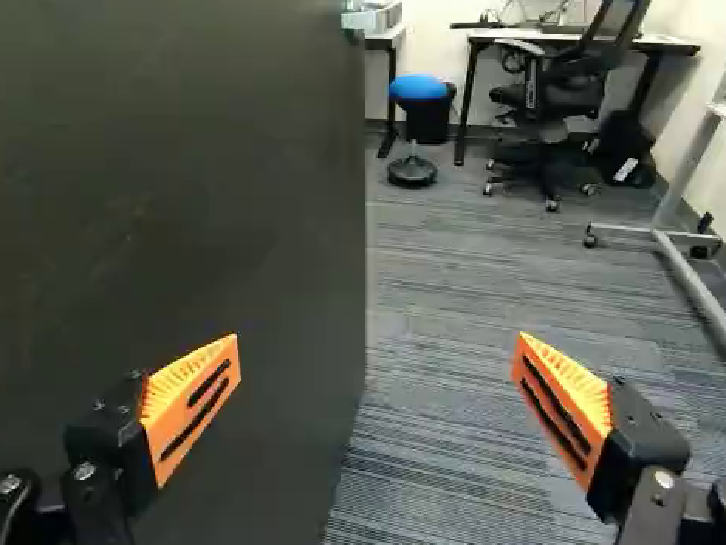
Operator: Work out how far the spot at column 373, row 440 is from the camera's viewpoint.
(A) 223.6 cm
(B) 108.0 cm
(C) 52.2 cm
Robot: B
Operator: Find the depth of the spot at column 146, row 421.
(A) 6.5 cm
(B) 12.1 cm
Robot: B
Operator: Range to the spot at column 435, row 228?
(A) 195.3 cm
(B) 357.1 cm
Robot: A
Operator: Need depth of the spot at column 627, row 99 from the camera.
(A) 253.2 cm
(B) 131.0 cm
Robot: A
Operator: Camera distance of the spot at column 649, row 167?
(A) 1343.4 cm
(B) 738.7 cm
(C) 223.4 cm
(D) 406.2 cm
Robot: C
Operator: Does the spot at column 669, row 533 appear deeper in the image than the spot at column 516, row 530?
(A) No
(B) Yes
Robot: A
